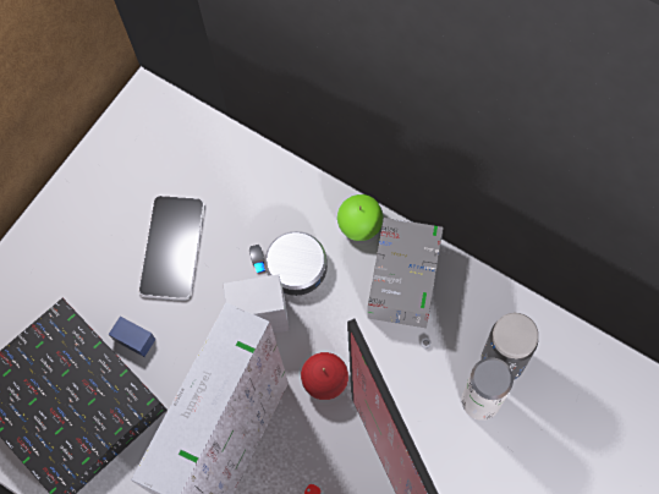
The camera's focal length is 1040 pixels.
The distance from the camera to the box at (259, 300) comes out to 1.3 metres.
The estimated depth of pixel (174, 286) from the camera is 1.4 metres.
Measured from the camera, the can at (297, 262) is 1.4 metres away.
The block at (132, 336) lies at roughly 1.4 metres from the camera.
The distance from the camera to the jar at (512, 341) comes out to 1.3 metres.
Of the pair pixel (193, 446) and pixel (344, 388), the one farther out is pixel (344, 388).
